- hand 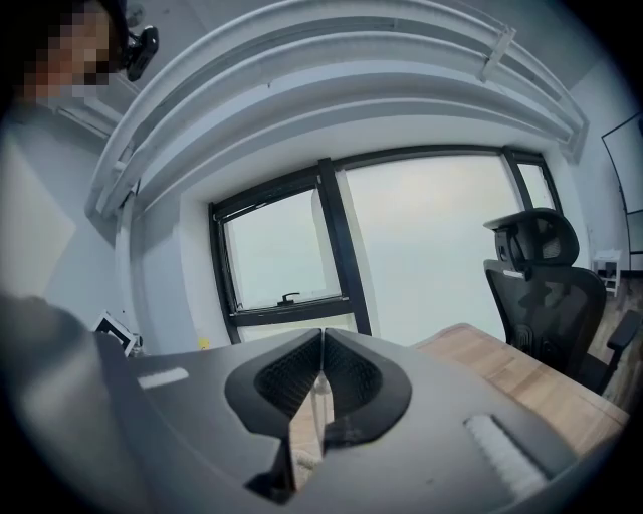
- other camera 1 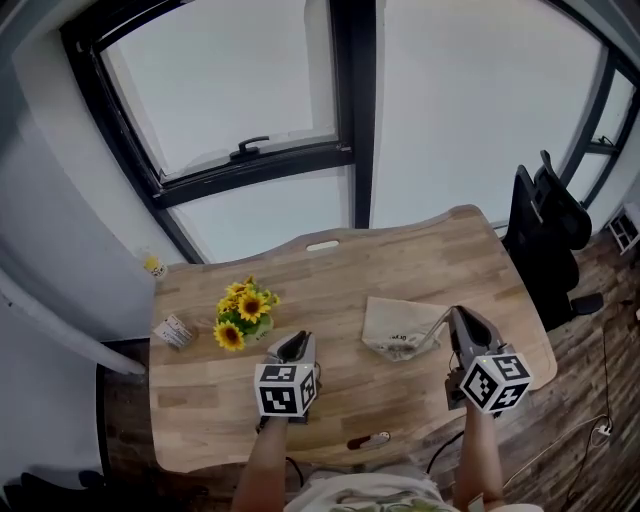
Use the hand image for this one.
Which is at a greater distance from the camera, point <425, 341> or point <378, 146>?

Point <378, 146> is more distant.

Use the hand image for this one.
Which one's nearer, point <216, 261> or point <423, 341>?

It looks like point <423, 341> is nearer.

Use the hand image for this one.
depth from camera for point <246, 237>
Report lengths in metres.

1.025 metres, roughly.

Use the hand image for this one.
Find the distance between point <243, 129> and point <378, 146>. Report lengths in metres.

Around 0.828 metres, point to point.

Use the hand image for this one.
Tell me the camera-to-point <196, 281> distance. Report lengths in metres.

Roughly 0.774 metres.

